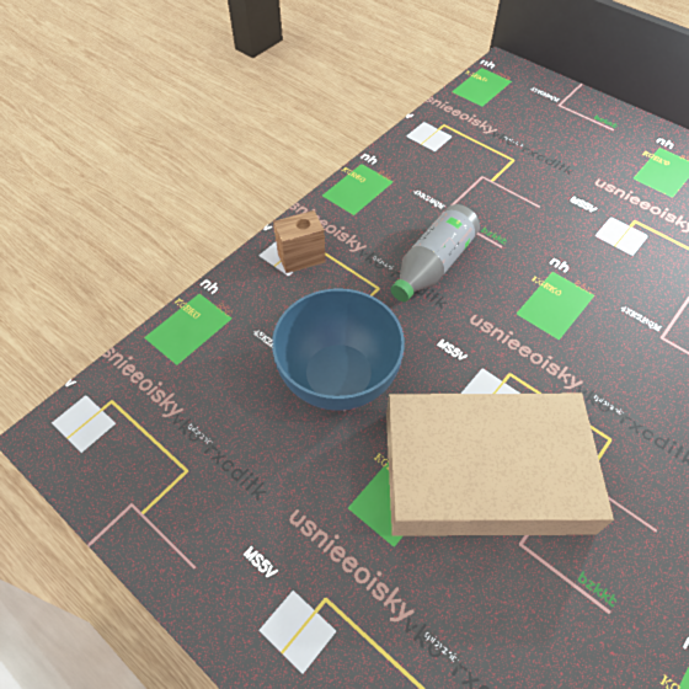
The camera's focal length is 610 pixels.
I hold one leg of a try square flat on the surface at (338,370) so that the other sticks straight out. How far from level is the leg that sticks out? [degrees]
90°

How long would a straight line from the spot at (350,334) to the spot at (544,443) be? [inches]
11.4 inches

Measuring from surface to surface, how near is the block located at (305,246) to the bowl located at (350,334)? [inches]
4.3 inches

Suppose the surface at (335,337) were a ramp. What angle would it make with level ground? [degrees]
43°

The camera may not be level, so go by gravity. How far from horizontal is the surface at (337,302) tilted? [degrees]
82°

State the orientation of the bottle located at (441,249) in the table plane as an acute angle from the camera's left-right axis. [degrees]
54°

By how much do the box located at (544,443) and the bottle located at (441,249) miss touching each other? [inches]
6.5 inches

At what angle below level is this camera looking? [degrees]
57°

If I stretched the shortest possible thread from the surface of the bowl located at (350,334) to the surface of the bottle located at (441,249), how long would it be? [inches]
2.4 inches

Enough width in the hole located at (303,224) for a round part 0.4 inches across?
Yes

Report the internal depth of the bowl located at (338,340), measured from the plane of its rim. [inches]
3.0 inches

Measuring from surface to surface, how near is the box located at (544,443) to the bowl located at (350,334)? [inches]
0.3 inches

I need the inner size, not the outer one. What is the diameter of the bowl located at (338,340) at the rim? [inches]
6.2 inches

